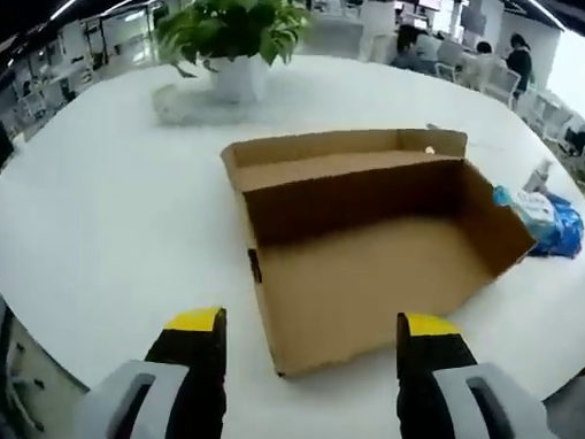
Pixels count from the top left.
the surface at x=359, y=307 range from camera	0.23 m.
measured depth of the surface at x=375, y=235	0.28 m.
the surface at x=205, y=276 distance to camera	0.25 m.
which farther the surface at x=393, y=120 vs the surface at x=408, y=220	The surface at x=393, y=120.
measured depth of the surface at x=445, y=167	0.26 m.
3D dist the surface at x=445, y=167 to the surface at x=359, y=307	0.20 m.
